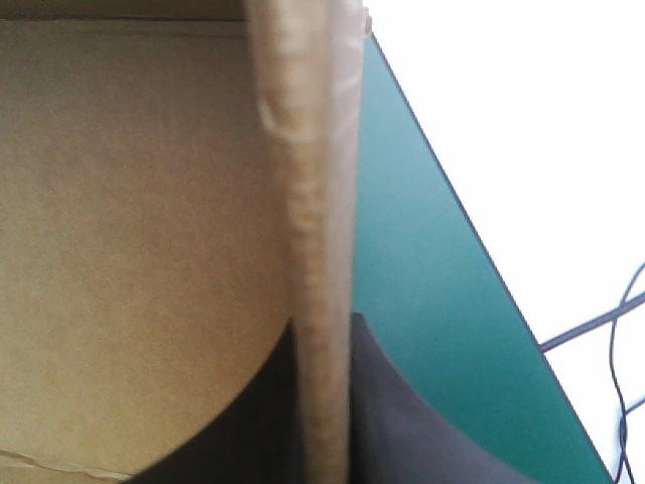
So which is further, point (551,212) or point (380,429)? Point (551,212)
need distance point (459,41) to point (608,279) 16.0 cm
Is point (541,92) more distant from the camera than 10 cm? Yes
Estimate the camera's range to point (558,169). 28.4 cm
